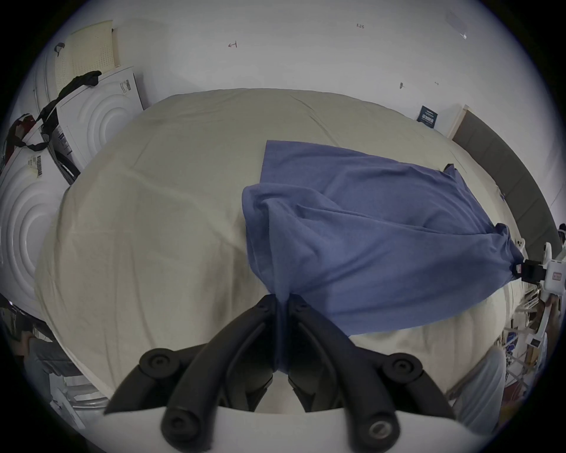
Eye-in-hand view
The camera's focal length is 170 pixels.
1. Please report the distance between the lens and the cloth at 351,233.
A) 33.9 cm
B) 17.9 cm
B
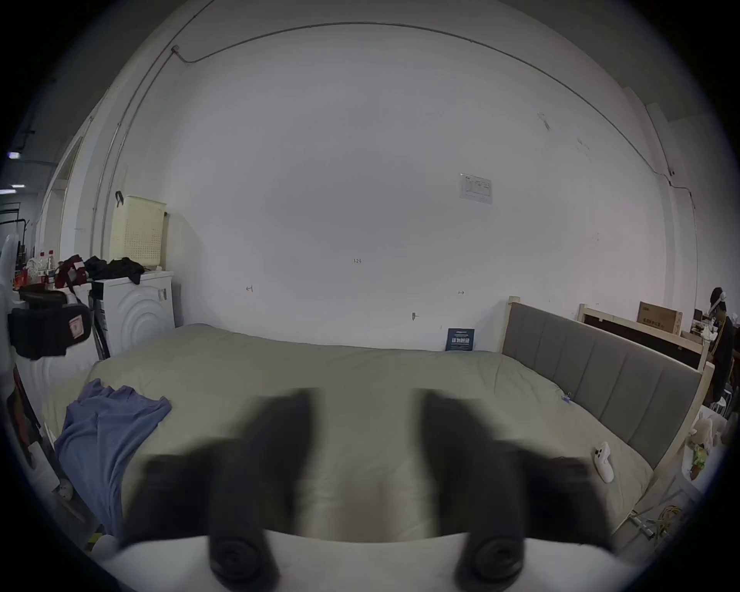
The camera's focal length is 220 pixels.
2. Please report the distance between the lens and the spot at pixel 236,392.
A) 112.1 cm
B) 59.0 cm
C) 31.1 cm
B
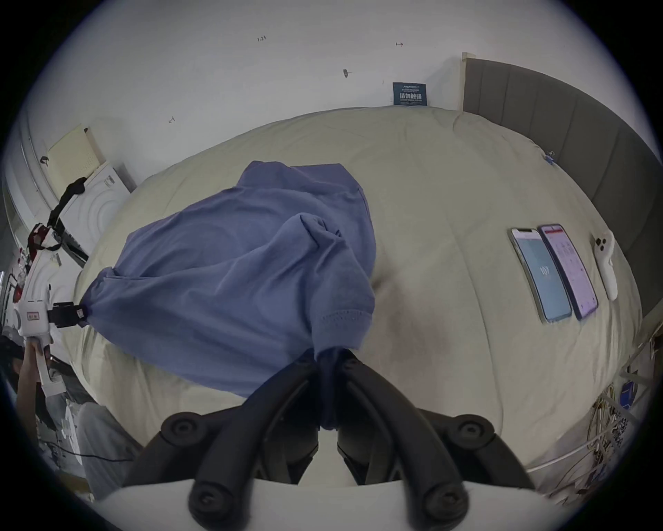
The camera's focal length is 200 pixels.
3. Please report the distance between the lens and the spot at pixel 336,153.
A) 4.6 cm
B) 18.3 cm
C) 9.1 cm
D) 36.6 cm
D
